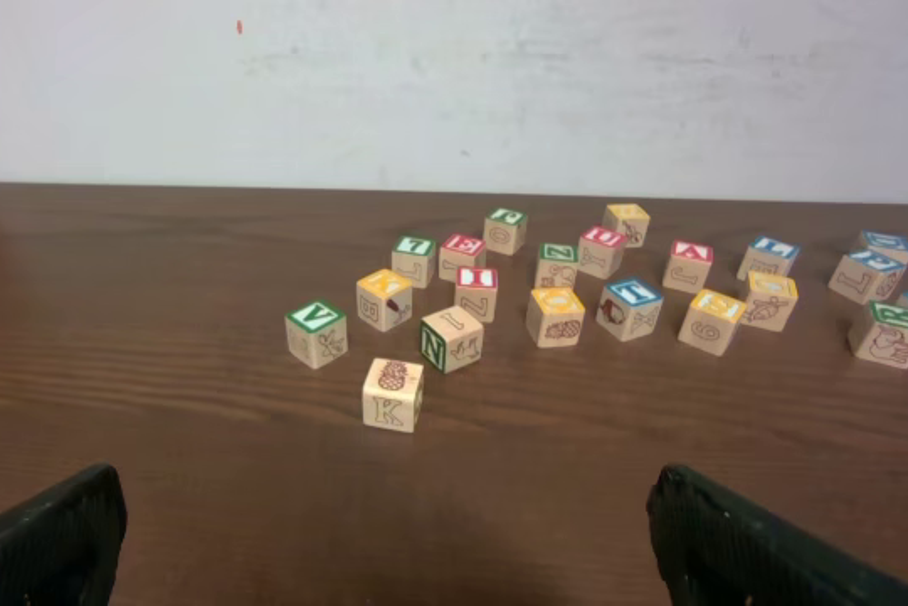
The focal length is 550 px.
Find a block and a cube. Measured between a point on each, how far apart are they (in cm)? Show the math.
Block: pixel (395, 377), depth ≈ 31.5 cm
Cube: pixel (451, 330), depth ≈ 35.1 cm
Offset across the image ≈ 4.4 cm
Depth offset = 35.1 - 31.5 = 3.6 cm
Straight-line distance = √(offset across the image² + depth offset²) = √(4.4² + 3.6²) = 5.7 cm
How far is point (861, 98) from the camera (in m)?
0.523
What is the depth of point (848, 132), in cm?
54.2
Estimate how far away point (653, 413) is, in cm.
33.0
